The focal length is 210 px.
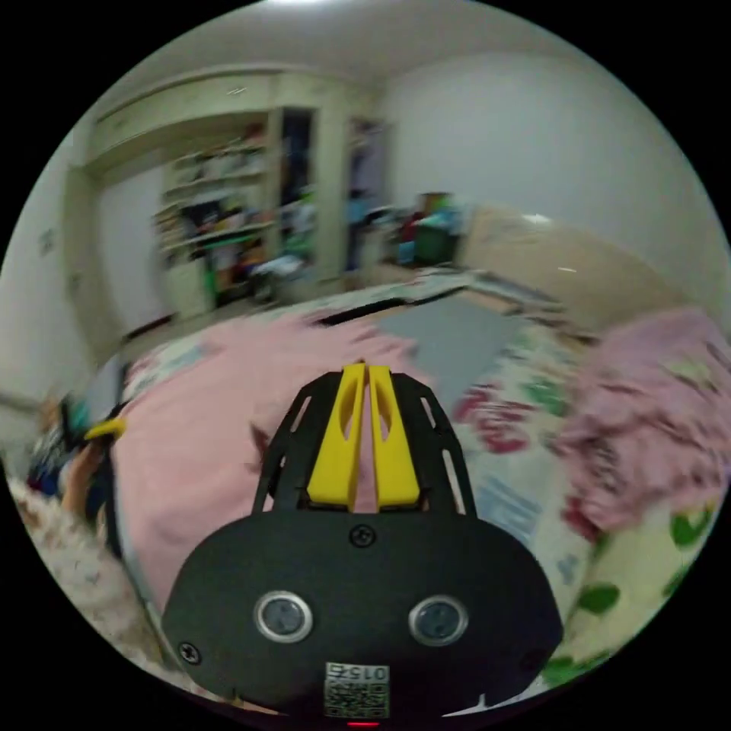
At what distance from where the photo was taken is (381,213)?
2349 mm

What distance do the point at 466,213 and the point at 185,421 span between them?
2.878 metres

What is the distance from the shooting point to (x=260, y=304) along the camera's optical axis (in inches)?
107.46

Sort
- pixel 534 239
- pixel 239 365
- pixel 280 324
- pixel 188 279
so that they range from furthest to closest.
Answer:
pixel 188 279
pixel 534 239
pixel 280 324
pixel 239 365

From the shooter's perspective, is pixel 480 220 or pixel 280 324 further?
pixel 480 220

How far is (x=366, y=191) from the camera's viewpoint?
2.808 metres

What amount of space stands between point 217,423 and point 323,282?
3169 mm

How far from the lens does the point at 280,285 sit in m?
2.865

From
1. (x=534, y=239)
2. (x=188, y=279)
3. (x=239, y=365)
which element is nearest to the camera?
(x=239, y=365)

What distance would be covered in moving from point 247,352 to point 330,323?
392 mm

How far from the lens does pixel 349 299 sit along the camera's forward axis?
1.289 meters

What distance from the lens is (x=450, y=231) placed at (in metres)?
1.914

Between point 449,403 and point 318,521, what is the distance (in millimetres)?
608

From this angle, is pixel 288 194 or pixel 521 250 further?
pixel 288 194

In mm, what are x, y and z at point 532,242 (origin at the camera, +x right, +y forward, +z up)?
(1577, 1433, 1197)

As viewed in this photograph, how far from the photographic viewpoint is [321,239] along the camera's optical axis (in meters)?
2.788

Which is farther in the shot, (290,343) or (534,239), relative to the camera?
(534,239)

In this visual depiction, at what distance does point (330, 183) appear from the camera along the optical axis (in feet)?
7.641

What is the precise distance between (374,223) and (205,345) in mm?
2523

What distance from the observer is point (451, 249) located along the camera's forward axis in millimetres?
2076

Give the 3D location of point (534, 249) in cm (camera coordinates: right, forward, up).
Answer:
(159.0, 144.9, 113.2)

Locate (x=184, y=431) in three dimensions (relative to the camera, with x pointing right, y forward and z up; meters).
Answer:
(-0.496, 0.447, -0.168)

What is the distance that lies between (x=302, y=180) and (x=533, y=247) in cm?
298.1
